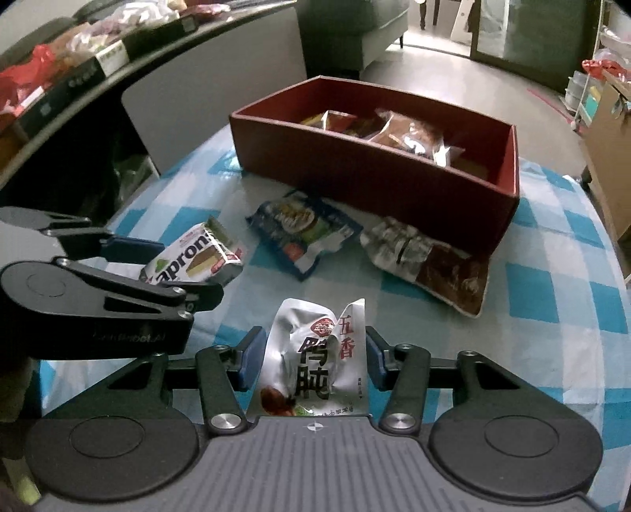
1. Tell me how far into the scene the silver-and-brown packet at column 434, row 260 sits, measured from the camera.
roughly 21.1 cm
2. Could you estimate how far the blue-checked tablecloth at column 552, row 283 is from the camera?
roughly 20.5 cm
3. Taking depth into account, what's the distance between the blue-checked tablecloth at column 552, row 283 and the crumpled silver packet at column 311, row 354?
roughly 23.3 cm
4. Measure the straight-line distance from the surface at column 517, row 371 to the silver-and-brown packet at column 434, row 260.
roughly 10.9 cm
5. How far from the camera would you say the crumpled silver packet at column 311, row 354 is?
roughly 12.6 cm
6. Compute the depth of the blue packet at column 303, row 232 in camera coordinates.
roughly 24.1 cm
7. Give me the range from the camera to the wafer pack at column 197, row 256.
roughly 18.4 cm
